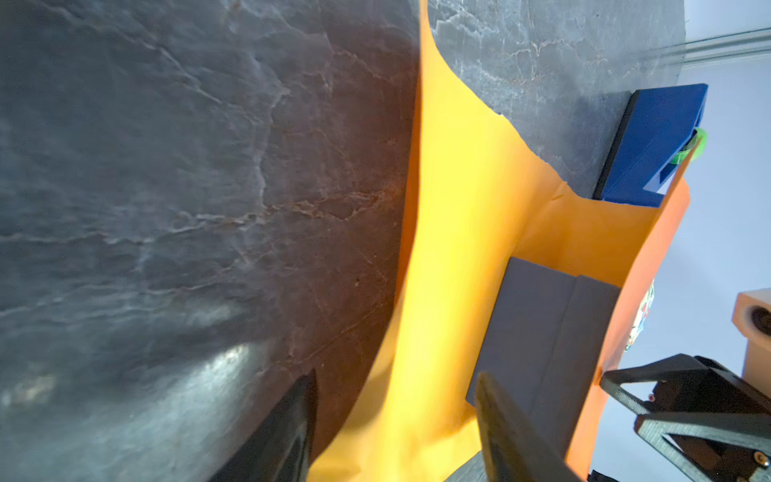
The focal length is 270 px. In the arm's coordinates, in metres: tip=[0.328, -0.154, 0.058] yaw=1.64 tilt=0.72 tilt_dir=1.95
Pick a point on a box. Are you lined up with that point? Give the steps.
Box: pixel (538, 333)
Where the gripper would land if it went straight down: (324, 332)
Error right in the picture ≈ 0.158 m
Error up in the picture ≈ -0.048 m
Picture right, in the arm's axes = (cos(yaw), sin(yaw)) = (cos(1.64), sin(1.64)) = (-0.069, 0.998)
Picture up, in the arm's axes = (-sin(yaw), cos(yaw)) = (-0.998, -0.069)
Move = error right · picture right + error up · picture up = 0.158 · (-0.069, 0.998) + (-0.048) · (-0.998, -0.069) = (0.037, 0.161) m
New position = tip + move = (0.328, -0.154) + (0.037, 0.161) = (0.365, 0.007) m
Length of the move = √(0.037² + 0.161²) = 0.165 m
Lined up (within 0.02 m)? 0.165 ≥ 0.02, so no
